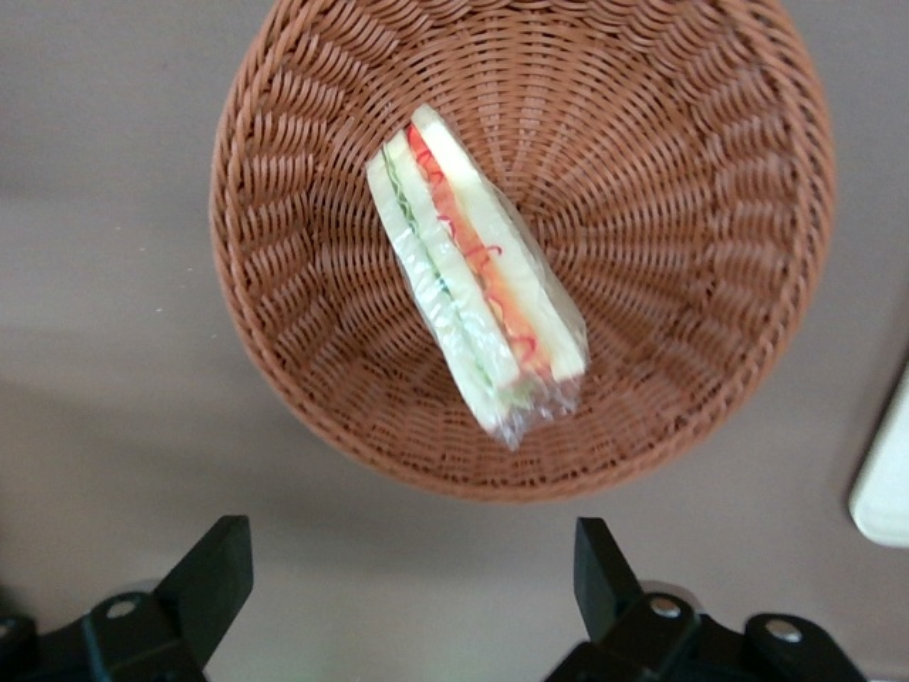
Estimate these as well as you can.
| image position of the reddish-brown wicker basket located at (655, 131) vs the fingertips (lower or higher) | higher |
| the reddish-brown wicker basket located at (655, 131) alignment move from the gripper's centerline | right: 0.113 metres, then up: 0.141 metres |
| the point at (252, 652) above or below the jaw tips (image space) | below |
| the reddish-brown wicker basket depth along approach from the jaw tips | 0.138 metres |
